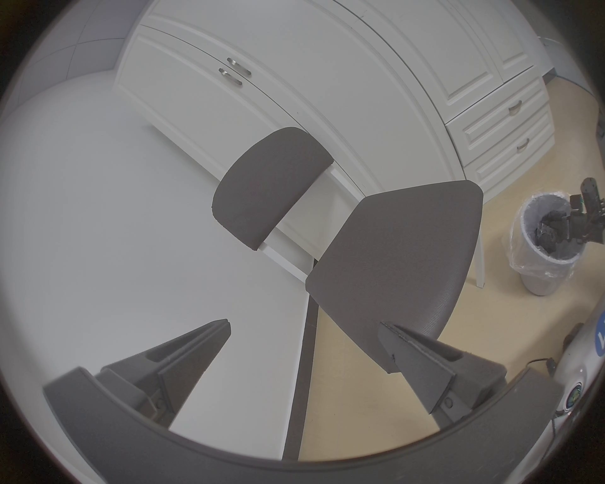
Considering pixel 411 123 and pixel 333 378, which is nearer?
pixel 411 123

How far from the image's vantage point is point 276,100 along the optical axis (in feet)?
1.40

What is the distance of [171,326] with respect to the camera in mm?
436

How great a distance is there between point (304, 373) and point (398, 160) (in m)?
1.01

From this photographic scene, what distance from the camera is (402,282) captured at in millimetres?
240

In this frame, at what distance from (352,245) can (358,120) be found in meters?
0.41

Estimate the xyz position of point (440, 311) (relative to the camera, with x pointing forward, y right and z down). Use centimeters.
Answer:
(16.8, 18.8, 9.3)

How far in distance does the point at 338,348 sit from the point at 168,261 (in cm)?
85.0

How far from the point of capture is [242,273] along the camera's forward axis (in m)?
0.77

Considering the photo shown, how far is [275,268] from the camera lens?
923 mm

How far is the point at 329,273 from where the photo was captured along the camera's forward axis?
0.41 meters

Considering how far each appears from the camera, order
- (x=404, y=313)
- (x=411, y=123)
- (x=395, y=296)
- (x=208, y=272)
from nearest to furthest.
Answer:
(x=404, y=313) → (x=395, y=296) → (x=411, y=123) → (x=208, y=272)

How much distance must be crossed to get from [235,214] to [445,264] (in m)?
0.46

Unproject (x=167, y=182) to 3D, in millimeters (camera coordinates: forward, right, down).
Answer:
(674, -706, -313)

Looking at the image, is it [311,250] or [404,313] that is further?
[311,250]

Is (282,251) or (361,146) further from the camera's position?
(282,251)

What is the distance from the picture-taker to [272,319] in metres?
0.74

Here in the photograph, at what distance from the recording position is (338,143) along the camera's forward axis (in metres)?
0.50

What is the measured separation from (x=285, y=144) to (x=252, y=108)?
0.20m

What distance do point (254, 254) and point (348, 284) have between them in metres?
0.64

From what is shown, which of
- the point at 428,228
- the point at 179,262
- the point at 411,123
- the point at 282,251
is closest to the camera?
the point at 428,228

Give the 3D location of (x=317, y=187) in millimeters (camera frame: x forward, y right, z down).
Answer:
(610, 58, -212)

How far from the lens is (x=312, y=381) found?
25.95 inches
